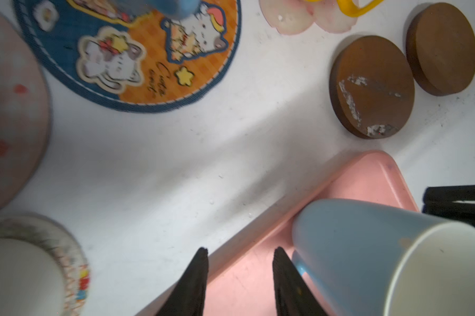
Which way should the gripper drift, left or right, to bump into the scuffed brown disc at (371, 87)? right
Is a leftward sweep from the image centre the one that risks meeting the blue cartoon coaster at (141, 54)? yes
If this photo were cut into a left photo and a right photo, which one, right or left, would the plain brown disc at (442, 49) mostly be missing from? left
